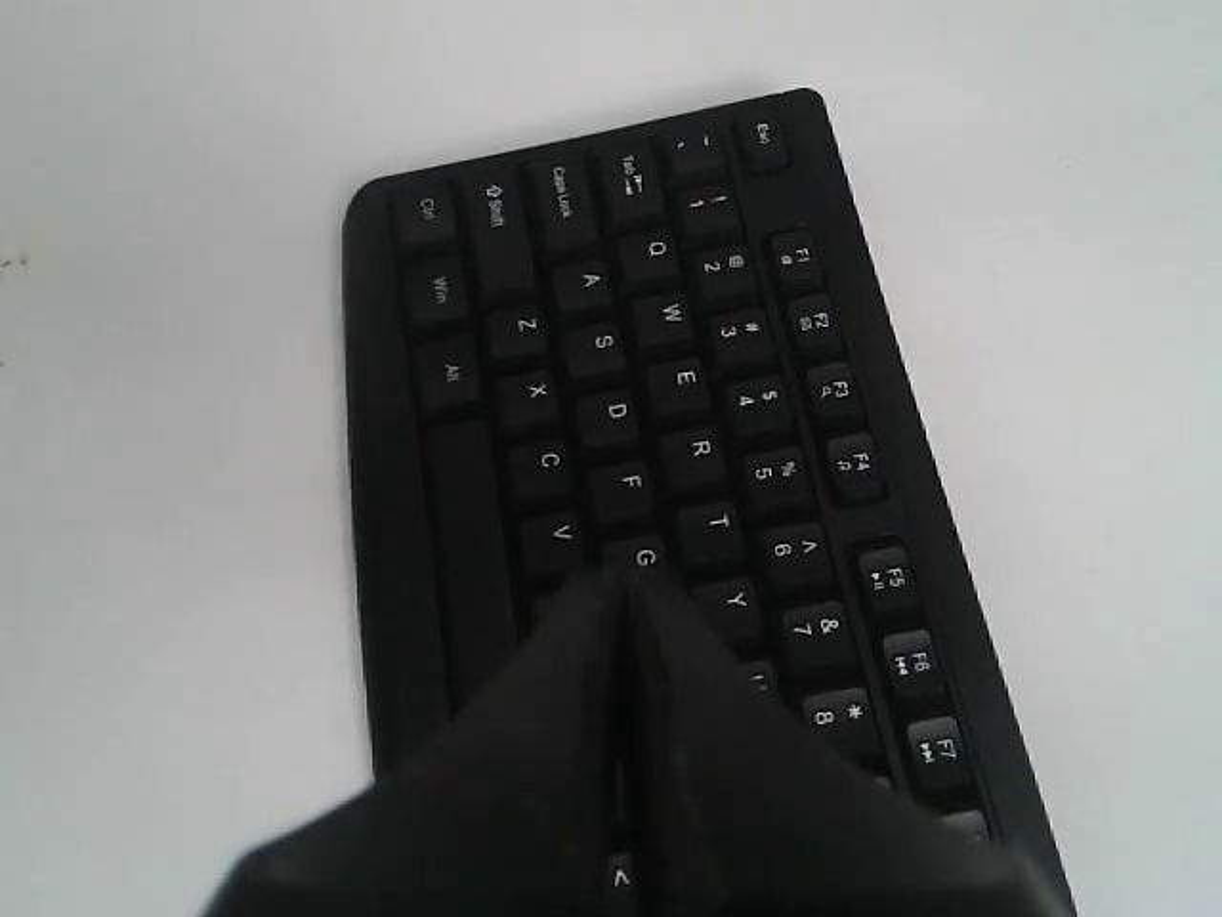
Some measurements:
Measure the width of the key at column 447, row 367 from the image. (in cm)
1.7cm.

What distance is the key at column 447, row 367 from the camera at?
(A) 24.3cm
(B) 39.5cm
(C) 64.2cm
A

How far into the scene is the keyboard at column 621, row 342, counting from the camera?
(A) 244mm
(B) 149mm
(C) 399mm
A

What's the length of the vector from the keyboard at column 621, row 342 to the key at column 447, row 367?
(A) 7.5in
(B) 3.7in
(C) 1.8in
C

